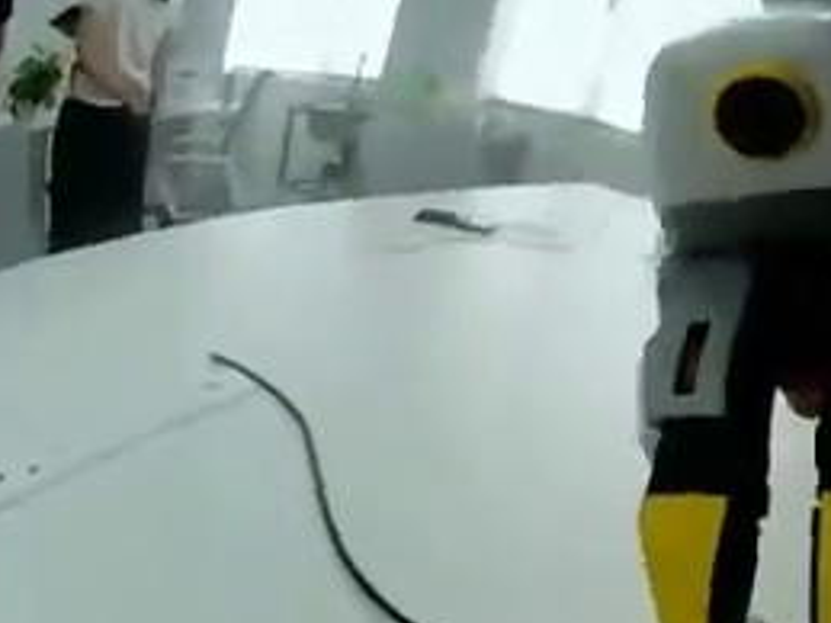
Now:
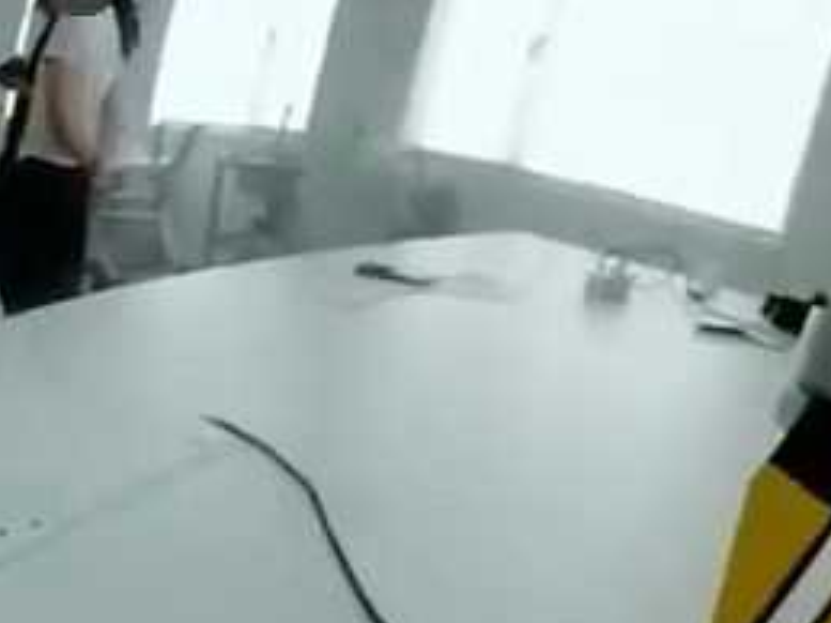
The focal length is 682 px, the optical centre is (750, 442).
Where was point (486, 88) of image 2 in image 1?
[563, 40]
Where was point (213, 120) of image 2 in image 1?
[285, 68]
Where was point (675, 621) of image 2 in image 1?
hidden
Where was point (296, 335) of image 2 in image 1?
[334, 278]
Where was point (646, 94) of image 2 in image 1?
hidden
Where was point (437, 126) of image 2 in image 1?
[514, 77]
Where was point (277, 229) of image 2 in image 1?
[347, 175]
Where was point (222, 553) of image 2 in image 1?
[208, 506]
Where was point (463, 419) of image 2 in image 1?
[496, 371]
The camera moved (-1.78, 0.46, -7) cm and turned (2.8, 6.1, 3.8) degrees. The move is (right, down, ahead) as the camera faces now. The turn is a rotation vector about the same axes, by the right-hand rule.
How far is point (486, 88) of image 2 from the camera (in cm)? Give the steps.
Same point in image 1: (563, 40)
Lens distortion: too large to triangulate
Depth ≈ 245.1 cm
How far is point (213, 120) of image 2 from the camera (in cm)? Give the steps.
Same point in image 1: (285, 68)
Lens distortion: too large to triangulate
Depth ≈ 267.5 cm
